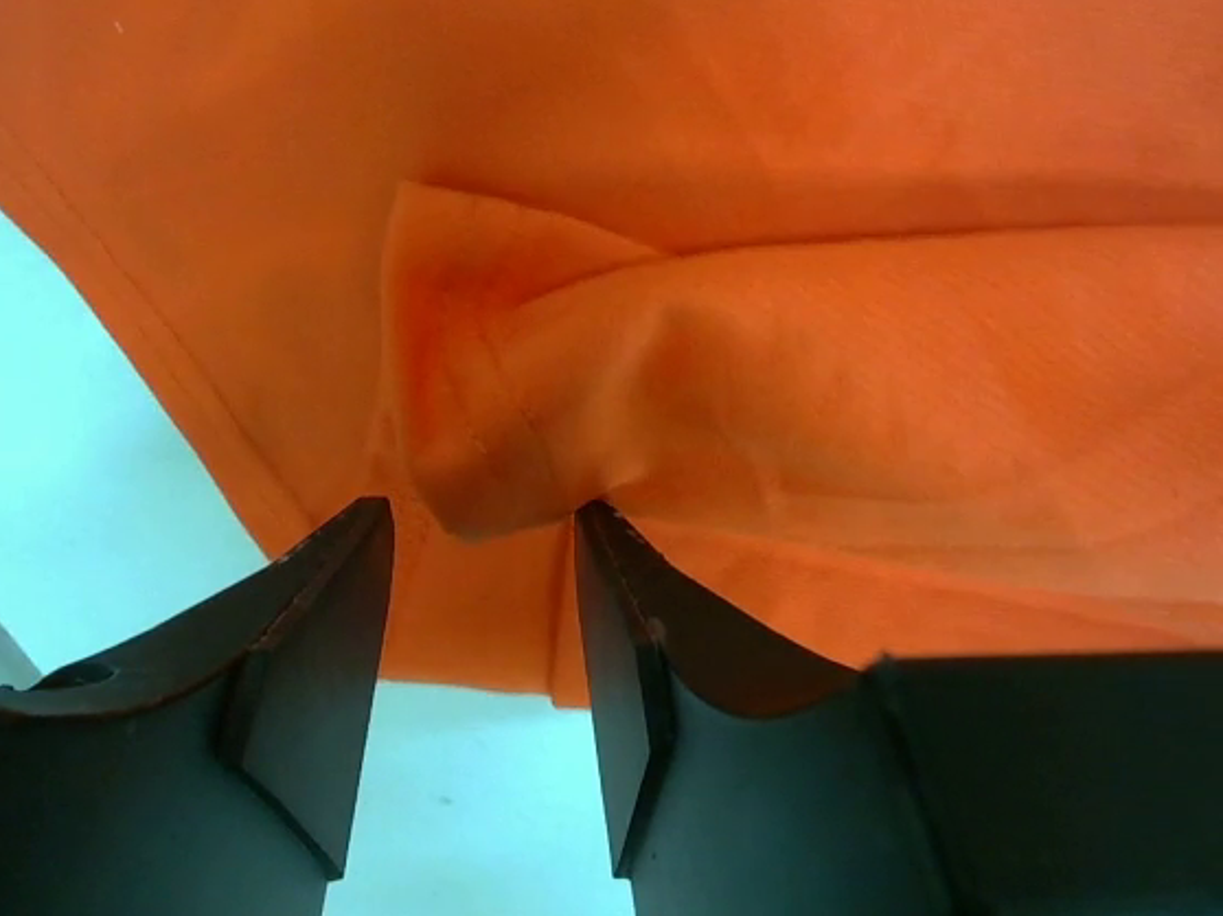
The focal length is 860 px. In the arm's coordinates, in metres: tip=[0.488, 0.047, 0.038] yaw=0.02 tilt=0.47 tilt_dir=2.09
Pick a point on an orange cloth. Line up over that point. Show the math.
Orange cloth: at (776, 220)
Where the gripper would land: (483, 508)
Error right in the image ≈ 0.044 m
Error up in the image ≈ 0.049 m
Image right, in the arm's axes = (cos(yaw), sin(yaw)) = (cos(0.02), sin(0.02)) = (1.000, 0.020)
Image up, in the arm's axes = (-sin(yaw), cos(yaw)) = (-0.020, 1.000)
Move = error right × image right + error up × image up = 0.044 × (1.000, 0.020) + 0.049 × (-0.020, 1.000) = (0.043, 0.050) m
New position = tip + move = (0.488, 0.047) + (0.043, 0.050) = (0.531, 0.097) m
Distance to move = √(0.043² + 0.050²) = 0.066 m
Lined up already (within 0.02 m)? 0.066 ≥ 0.02, so no
